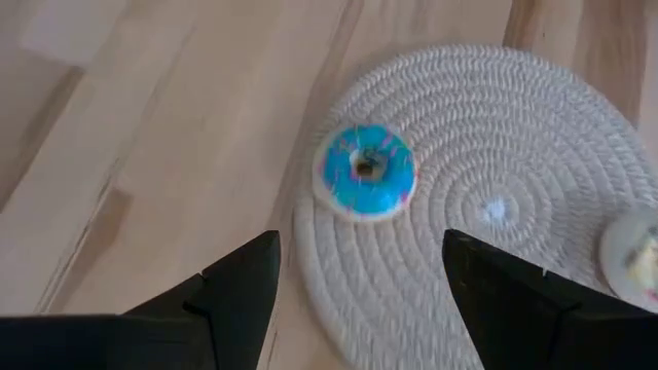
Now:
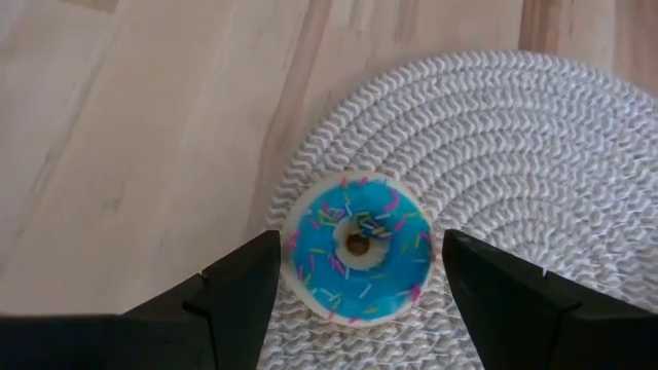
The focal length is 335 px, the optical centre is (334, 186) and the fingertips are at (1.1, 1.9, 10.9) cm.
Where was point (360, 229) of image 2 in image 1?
[366, 160]
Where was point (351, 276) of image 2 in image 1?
[362, 185]
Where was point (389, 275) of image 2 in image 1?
[387, 186]
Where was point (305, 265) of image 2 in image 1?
[331, 178]
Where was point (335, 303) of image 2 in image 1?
[351, 202]
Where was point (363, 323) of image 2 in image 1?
[370, 217]
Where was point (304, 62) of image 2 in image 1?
[343, 40]
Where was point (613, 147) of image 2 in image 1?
[560, 121]
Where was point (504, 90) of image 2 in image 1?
[486, 74]
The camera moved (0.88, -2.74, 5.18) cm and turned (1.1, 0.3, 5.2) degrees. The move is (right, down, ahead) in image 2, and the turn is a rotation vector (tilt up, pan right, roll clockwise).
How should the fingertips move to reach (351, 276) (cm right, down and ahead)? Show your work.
Same point in image 1: (362, 185)
Lens distortion: small
With the camera's turn undone = (362, 185) rotated by (-1.1, -0.3, -5.2) degrees = (360, 189)
Parallax in y = 189 − 276 = -87 px
Pixels from centre = 189 − 186 = 3 px
Depth = (focal length × move down − pixels from centre × move ahead) ÷ parallax = (335 × (-2.74) − 3 × 5.18) ÷ (-87) = (-917.9 − 15.54) ÷ (-87) = -933.44 ÷ (-87) = 10.7 cm
Right of the camera = (x − centre x) × depth ÷ focal length = (351 − 334) × 10.7 ÷ 335 = 0.5 cm
Down from the camera = (y − centre y) × depth ÷ focal length = (276 − 186) × 10.7 ÷ 335 = 2.9 cm
From the fingertips = (right, down, depth) − fingertips = (0.5, 2.9, 10.7) − (1.1, 1.9, 10.9) = (-0.6, 1.0, -0.2) cm
Between the fingers? yes
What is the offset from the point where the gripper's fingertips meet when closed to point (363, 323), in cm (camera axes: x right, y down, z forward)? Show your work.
Same point in image 1: (370, 217)
Lens distortion: small
With the camera's turn undone = (370, 217) rotated by (-1.1, -0.3, -5.2) degrees = (371, 220)
Parallax in y = 220 − 323 = -103 px
Pixels from centre = 220 − 186 = 34 px
Depth = (focal length × move down − pixels from centre × move ahead) ÷ parallax = (335 × (-2.74) − 34 × 5.18) ÷ (-103) = (-917.9 − 176.12) ÷ (-103) = -1094.02 ÷ (-103) = 10.6 cm
Right of the camera = (x − centre x) × depth ÷ focal length = (363 − 334) × 10.6 ÷ 335 = 0.9 cm
Down from the camera = (y − centre y) × depth ÷ focal length = (323 − 186) × 10.6 ÷ 335 = 4.3 cm
From the fingertips = (right, down, depth) − fingertips = (0.9, 4.3, 10.6) − (1.1, 1.9, 10.9) = (-0.2, 2.4, -0.3) cm
Between the fingers? no
